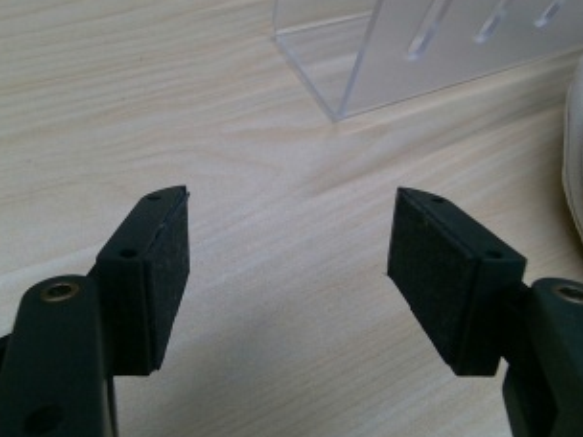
real distance the rack at x=392, y=48 to pixel x=476, y=133 (m): 0.066
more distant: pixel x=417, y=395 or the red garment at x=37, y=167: no red garment in view
